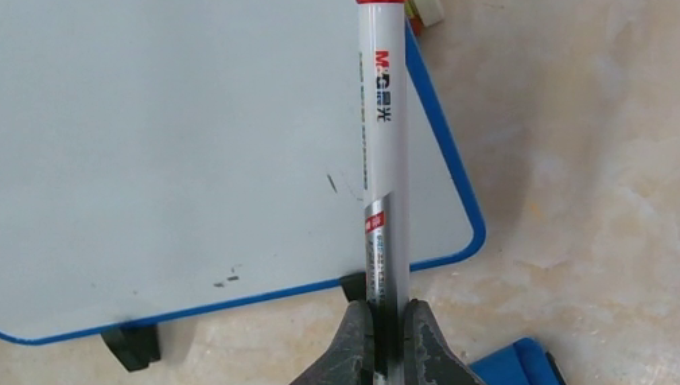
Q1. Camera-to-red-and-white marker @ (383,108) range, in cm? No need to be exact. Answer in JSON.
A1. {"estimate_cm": 13}

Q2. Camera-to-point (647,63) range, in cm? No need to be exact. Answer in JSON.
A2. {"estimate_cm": 29}

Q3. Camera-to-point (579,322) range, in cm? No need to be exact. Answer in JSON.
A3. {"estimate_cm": 28}

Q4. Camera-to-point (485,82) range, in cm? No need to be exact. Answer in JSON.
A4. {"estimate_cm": 32}

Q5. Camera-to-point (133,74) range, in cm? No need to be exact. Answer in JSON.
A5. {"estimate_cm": 22}

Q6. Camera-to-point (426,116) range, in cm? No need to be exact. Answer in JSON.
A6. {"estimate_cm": 22}

